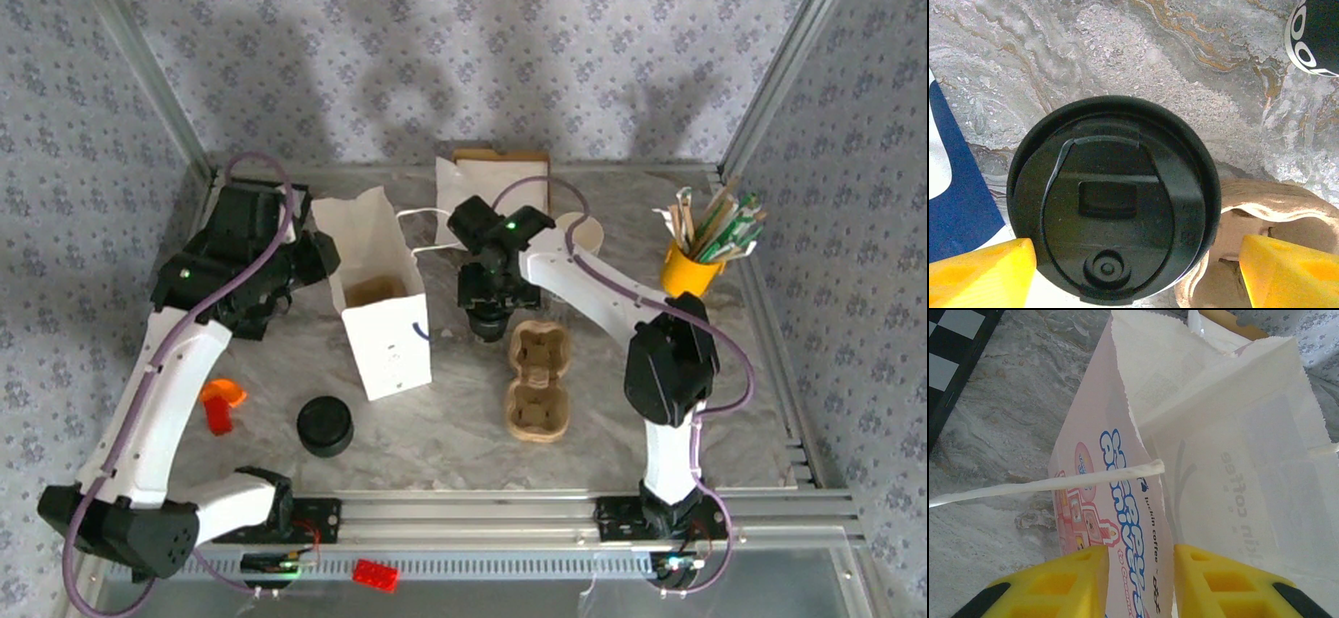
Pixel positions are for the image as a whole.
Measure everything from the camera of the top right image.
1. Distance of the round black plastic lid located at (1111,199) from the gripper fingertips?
2.3 cm.
